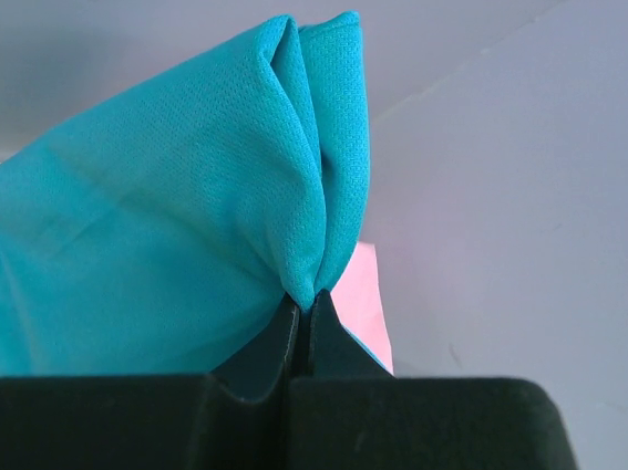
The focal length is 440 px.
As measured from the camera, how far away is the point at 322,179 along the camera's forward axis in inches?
5.36

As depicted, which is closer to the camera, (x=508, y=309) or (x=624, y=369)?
(x=624, y=369)

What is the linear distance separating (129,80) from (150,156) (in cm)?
15.3

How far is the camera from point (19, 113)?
10.68 inches

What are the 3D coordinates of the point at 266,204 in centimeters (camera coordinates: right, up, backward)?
(-1.5, 1.0, -13.7)

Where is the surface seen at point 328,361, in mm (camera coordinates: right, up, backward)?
(3, -25, -85)

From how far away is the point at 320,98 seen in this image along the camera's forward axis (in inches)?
5.24

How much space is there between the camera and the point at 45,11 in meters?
0.201

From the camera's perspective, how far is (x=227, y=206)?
14.5 cm

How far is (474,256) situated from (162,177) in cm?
33.6

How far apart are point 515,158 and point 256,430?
38.1cm

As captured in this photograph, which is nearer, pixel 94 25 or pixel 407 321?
pixel 94 25

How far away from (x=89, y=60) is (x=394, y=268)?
349 mm

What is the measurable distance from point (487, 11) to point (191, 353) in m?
0.307

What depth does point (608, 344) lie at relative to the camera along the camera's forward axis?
13.29 inches

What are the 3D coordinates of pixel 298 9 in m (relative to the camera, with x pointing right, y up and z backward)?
(-0.009, 0.130, -0.252)

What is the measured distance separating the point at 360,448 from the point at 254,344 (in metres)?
0.068

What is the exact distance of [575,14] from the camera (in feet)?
1.059

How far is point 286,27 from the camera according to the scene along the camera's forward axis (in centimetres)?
13.1

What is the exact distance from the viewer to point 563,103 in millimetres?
338

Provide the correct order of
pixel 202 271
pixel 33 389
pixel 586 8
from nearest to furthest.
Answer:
pixel 33 389 → pixel 202 271 → pixel 586 8

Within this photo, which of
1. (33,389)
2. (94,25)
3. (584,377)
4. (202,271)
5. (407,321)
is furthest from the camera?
(407,321)
